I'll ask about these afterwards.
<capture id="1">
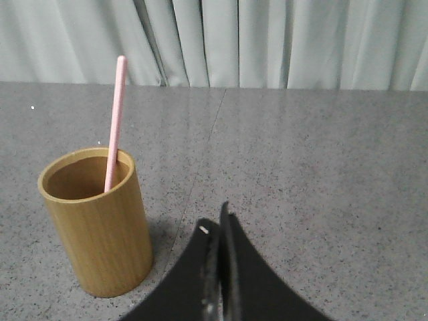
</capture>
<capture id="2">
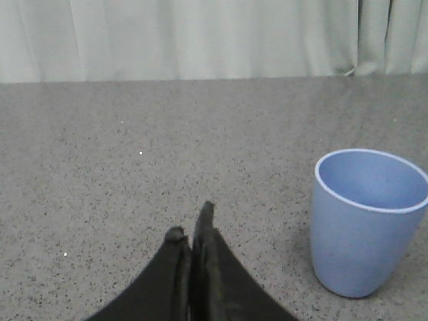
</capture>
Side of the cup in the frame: right.
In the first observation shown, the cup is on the left.
